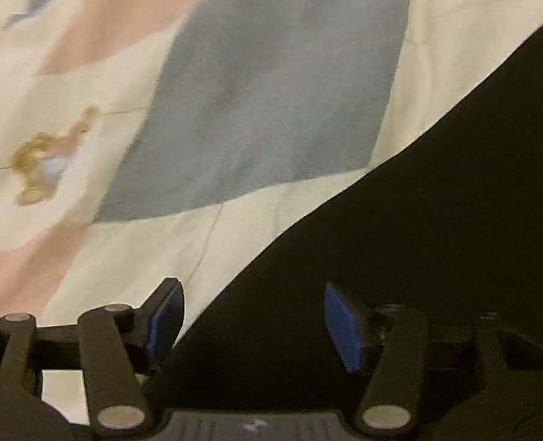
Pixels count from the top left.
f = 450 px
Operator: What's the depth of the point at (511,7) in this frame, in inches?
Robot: 7.3 inches
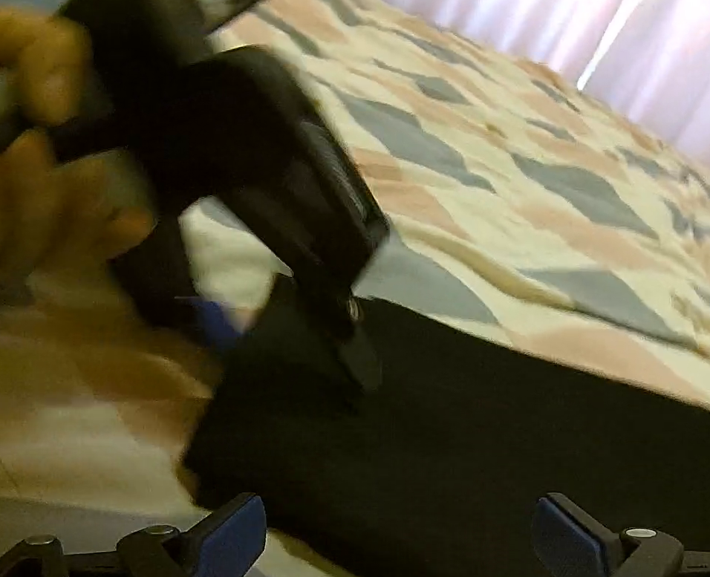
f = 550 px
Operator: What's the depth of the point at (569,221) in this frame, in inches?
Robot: 23.2 inches
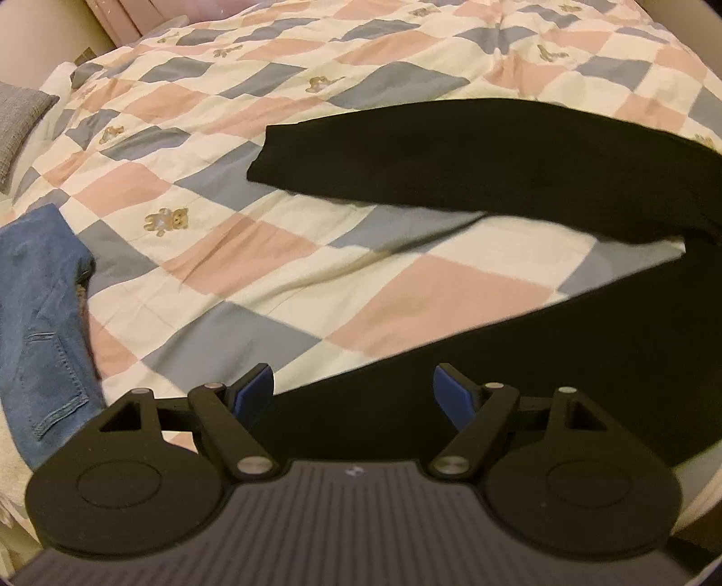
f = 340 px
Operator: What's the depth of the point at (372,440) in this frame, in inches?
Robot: 11.1 inches
